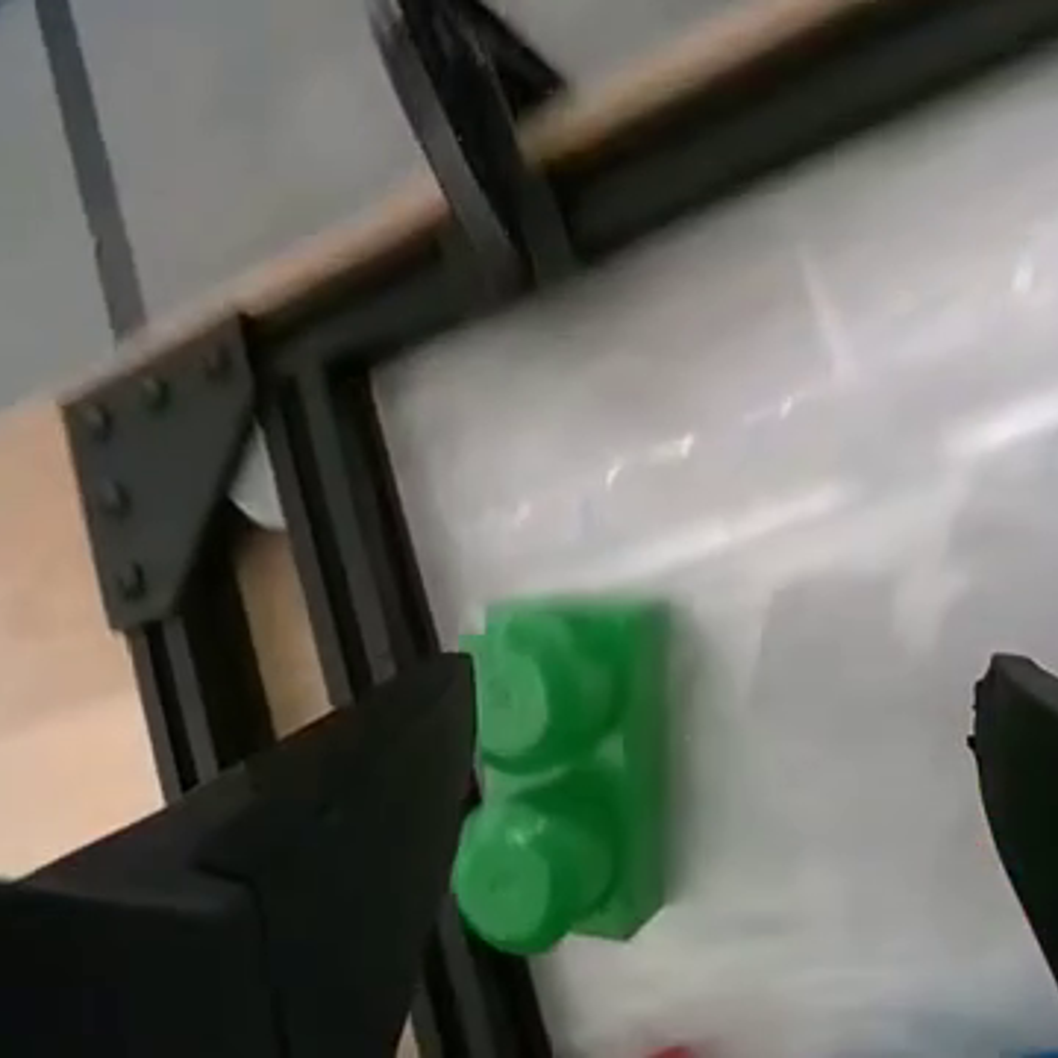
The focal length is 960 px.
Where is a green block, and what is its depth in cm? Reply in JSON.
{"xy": [556, 877], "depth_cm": 17.4}
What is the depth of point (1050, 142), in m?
0.17
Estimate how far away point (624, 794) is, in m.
0.18
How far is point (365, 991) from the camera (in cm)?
7.7
